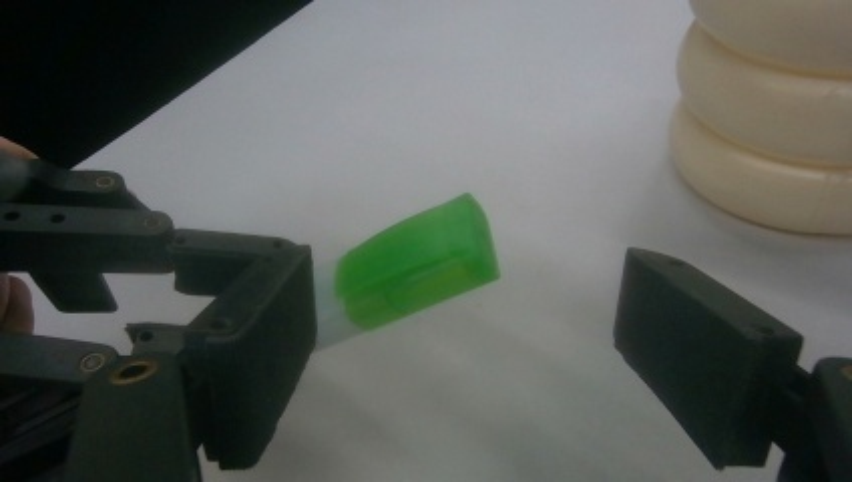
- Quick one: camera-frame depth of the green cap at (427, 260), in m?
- 0.108 m
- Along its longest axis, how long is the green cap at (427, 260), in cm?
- 4.1 cm
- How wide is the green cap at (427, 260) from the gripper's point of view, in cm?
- 2.3 cm
